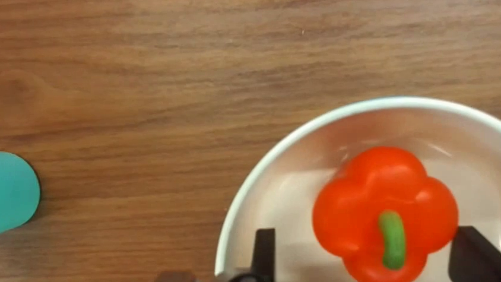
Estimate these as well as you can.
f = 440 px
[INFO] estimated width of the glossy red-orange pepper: 48 mm
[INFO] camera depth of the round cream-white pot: 178 mm
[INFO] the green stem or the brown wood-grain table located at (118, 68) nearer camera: The green stem
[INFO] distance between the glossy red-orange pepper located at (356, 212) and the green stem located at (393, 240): 18 mm
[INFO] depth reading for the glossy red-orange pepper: 164 mm
